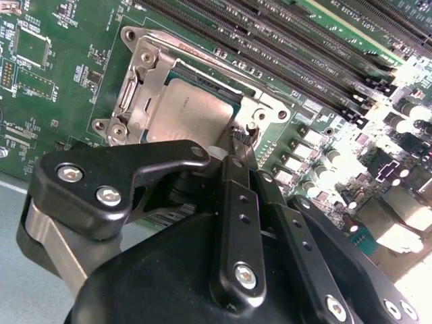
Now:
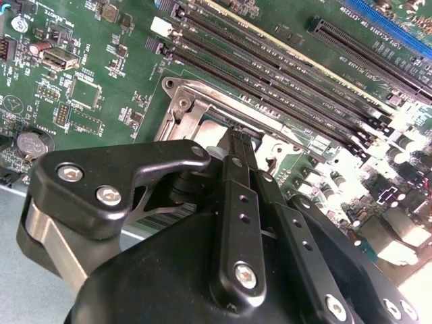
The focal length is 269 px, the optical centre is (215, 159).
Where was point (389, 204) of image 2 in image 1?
[390, 182]
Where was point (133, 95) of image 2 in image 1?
[89, 50]
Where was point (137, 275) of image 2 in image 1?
on the gripper
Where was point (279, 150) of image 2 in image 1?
[262, 116]
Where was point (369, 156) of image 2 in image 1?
[367, 121]
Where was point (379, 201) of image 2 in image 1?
[378, 178]
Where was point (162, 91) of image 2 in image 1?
[122, 44]
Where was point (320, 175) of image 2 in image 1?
[311, 148]
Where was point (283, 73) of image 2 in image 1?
[264, 20]
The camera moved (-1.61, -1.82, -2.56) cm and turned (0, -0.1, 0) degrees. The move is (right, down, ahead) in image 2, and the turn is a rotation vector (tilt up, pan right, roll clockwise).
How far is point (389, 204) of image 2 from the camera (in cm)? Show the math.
Match in image 1: (390, 182)
Lens distortion: small
With the camera's turn undone = (390, 182) rotated by (0, 0.1, 0) degrees = (391, 182)
Parallax in y = 182 − 204 = -22 px
Pixels from centre = 182 − 159 = 23 px
Depth = (focal length × move down − pixels from centre × move ahead) / parallax = (269 × (-1.82) − 23 × (-2.56)) / (-22) = (-489.58 − (-58.88)) / (-22) = -430.7 / (-22) = 19.6 cm
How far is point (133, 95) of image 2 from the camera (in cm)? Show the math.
Match in image 1: (89, 50)
Lens distortion: small
With the camera's turn undone = (89, 50) rotated by (0, 0.1, 0) degrees = (90, 50)
Parallax in y = 50 − 95 = -45 px
Pixels from centre = 50 − 159 = -109 px
Depth = (focal length × move down − pixels from centre × move ahead) / parallax = (269 × (-1.82) − (-109) × (-2.56)) / (-45) = (-489.58 − 279.04) / (-45) = -768.62 / (-45) = 17.1 cm
